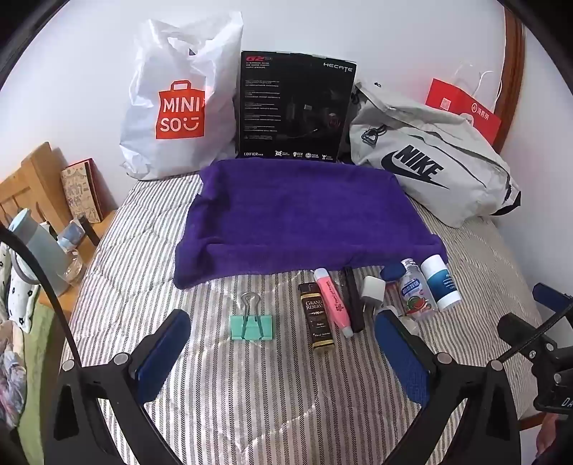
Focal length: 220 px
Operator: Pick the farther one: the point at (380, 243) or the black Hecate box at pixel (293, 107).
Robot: The black Hecate box at pixel (293, 107)
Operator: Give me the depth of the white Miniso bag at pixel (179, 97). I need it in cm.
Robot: 25.7 cm
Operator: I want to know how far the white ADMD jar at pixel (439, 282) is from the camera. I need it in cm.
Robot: 23.4 cm
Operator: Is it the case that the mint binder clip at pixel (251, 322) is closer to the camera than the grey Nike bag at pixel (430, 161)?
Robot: Yep
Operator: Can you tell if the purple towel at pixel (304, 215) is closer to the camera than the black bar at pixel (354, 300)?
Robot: Nope
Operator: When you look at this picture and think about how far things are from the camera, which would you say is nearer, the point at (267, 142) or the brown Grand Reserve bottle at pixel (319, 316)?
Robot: The brown Grand Reserve bottle at pixel (319, 316)
